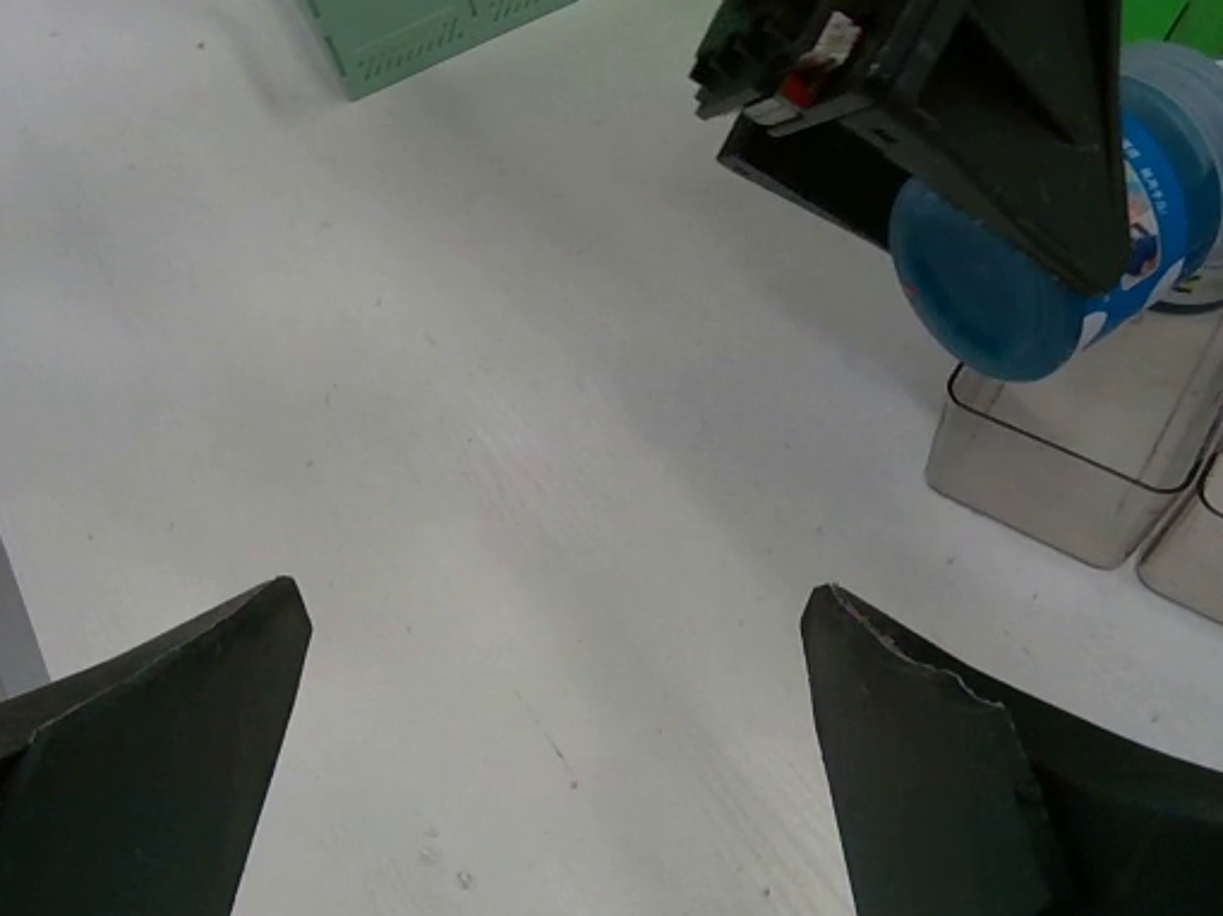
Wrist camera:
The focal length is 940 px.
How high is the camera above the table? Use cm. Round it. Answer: 33 cm.
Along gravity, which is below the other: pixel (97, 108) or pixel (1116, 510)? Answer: Pixel (97, 108).
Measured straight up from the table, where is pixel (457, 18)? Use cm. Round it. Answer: 2 cm.
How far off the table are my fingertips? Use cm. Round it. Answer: 19 cm.
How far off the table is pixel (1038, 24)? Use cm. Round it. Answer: 19 cm.
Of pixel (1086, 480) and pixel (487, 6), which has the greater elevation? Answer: Pixel (1086, 480).
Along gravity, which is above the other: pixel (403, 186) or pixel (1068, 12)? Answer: Pixel (1068, 12).
